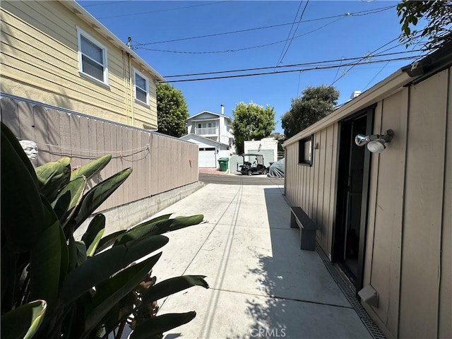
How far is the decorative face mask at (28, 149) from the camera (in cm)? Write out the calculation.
Opposite edges: (23, 139), (34, 159)
Real size ≈ 27.6 cm
Size in pixels = sqrt((34 - 23)^2 + (159 - 139)^2) = 23 px
Focal length ≈ 210 px
Depth = focal length * real size / size in pixels = 210 * 27.6 / 23 = 252.0 cm
